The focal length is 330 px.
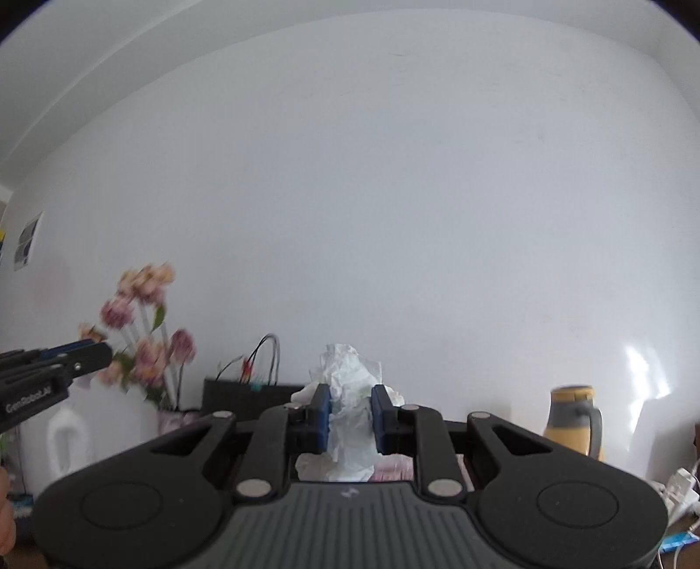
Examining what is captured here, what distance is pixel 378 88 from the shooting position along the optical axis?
2.723 ft

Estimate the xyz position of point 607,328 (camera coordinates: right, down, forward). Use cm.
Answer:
(60.6, 3.4, 59.6)

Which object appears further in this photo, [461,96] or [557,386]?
[461,96]

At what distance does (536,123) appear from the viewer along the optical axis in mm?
718

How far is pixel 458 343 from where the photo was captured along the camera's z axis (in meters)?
0.66

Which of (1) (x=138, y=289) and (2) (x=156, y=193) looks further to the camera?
(2) (x=156, y=193)

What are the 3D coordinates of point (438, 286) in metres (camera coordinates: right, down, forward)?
(0.188, -0.060, 0.692)

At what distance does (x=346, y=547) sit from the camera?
1.64 inches

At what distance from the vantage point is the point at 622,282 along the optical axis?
1.979 ft

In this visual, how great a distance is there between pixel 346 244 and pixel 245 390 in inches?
15.58

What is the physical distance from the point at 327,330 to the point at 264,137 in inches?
24.90

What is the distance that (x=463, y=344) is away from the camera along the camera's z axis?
0.66 m

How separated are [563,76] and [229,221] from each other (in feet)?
4.06

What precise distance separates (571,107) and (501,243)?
61.9 centimetres

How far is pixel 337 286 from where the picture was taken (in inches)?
28.85

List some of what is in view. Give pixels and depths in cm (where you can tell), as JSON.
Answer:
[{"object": "black paper bag", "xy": [245, 392], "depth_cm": 62.2}, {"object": "crumpled white tissue", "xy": [348, 385], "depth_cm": 14.0}, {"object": "yellow thermos", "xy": [573, 416], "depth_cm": 40.8}, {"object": "white jug", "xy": [66, 438]}]

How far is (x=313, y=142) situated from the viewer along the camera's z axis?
2.715ft

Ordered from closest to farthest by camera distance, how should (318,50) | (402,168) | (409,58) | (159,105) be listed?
(402,168), (409,58), (318,50), (159,105)
